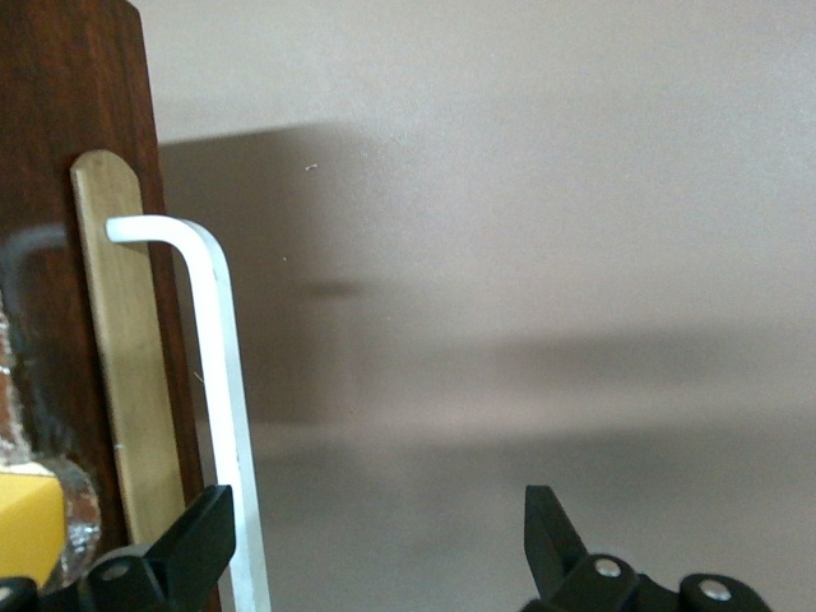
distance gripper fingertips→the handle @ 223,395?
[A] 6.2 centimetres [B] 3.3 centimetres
A
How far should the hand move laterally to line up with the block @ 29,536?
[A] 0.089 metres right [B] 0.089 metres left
B
